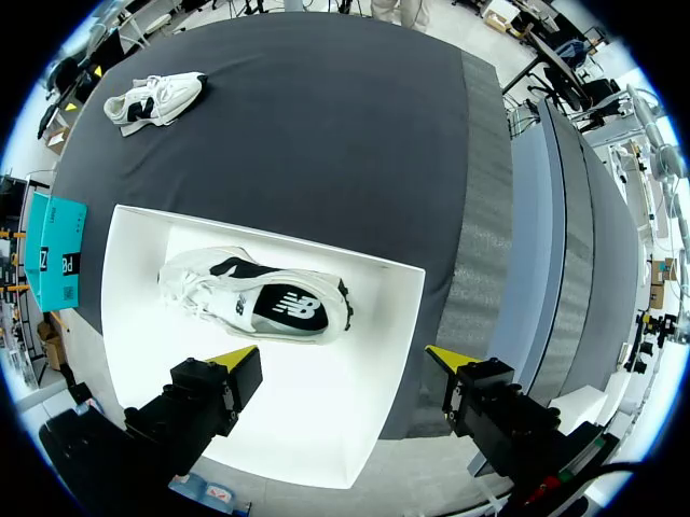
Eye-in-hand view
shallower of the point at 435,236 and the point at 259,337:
The point at 259,337.
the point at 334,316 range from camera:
22.7 cm.
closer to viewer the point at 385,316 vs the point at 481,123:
The point at 385,316.
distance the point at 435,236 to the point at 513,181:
25.2 cm.
